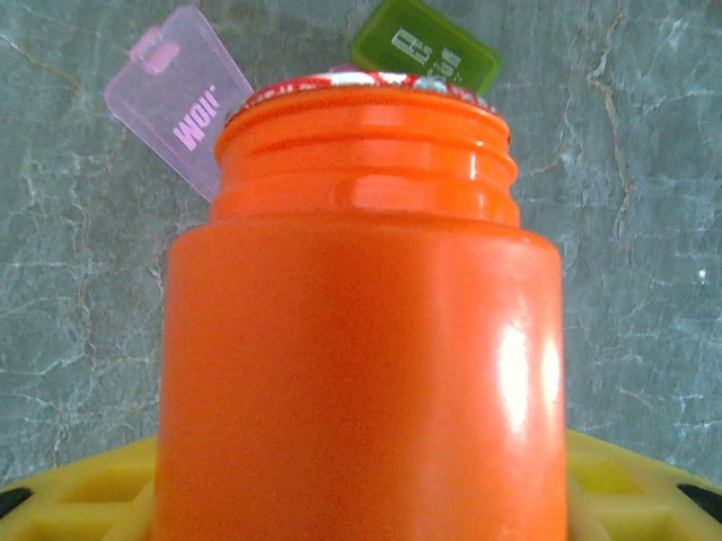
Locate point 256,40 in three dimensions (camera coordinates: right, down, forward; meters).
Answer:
(-0.033, -0.078, 0.148)

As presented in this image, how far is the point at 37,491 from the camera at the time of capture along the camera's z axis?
6.2 centimetres

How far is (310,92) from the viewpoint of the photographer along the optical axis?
0.056m

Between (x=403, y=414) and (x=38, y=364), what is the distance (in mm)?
122

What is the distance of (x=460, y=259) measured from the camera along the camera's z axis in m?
0.052

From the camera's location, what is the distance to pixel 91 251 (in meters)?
0.131

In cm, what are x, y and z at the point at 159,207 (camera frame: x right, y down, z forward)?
(-6.0, -2.0, 13.6)

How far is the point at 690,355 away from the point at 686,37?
0.122 m

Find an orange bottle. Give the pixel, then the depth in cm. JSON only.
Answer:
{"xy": [361, 338], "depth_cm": 4.9}

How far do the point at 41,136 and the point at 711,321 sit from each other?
0.754 feet

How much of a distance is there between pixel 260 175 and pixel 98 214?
99 mm

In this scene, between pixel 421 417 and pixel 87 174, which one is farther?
pixel 87 174

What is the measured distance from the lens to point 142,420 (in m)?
0.126

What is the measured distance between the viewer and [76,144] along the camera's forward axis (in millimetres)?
135

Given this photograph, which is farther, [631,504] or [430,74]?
[430,74]

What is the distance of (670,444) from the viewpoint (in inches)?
5.76

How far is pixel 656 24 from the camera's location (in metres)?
0.170

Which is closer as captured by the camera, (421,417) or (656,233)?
(421,417)
